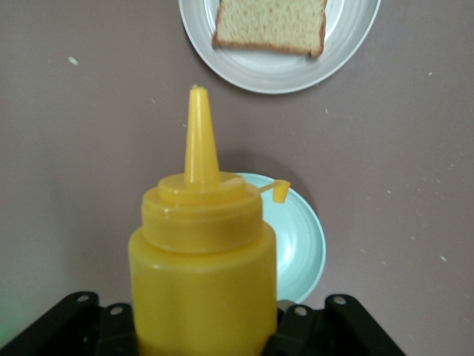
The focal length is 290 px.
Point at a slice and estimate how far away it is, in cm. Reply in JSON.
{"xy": [289, 26], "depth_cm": 28.8}
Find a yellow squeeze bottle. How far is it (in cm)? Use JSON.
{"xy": [203, 251], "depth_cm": 7.7}
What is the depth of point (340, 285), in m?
0.379
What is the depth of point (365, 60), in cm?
30.7
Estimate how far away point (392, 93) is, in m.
0.312
